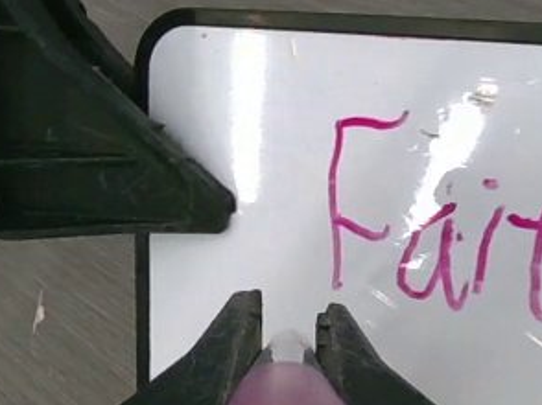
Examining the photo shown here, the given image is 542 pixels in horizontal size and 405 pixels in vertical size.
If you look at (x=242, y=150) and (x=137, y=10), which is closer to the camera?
(x=242, y=150)

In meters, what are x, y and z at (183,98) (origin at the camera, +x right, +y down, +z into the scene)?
(-0.028, -0.034, 0.239)

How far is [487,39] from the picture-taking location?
0.190 metres

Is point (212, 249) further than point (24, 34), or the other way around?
point (212, 249)

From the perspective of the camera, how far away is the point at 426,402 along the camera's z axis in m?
0.090

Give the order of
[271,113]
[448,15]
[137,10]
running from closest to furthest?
1. [271,113]
2. [448,15]
3. [137,10]

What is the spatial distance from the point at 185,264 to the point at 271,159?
0.168 ft

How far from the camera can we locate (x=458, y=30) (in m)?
0.194

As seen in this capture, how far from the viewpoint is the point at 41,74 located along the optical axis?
21.6 cm

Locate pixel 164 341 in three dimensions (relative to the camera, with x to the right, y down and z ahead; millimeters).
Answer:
(-38, 50, 260)

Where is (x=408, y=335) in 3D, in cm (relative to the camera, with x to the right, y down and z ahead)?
(4.2, 4.0, 21.5)

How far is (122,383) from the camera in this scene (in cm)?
34.8

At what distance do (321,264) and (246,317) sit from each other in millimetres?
97

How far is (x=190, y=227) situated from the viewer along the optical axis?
0.235 m

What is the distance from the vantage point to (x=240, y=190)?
0.235 meters

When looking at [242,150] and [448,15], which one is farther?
[448,15]

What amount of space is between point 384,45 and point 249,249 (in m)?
0.079

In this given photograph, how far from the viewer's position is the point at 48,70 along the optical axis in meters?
0.216

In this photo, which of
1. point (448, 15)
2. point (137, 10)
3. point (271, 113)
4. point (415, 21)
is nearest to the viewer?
point (415, 21)

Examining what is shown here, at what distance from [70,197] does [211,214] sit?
4.4 cm

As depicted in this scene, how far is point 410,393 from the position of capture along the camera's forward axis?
9.4cm

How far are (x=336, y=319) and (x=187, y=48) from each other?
0.435 feet

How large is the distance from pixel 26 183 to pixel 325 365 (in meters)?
0.150
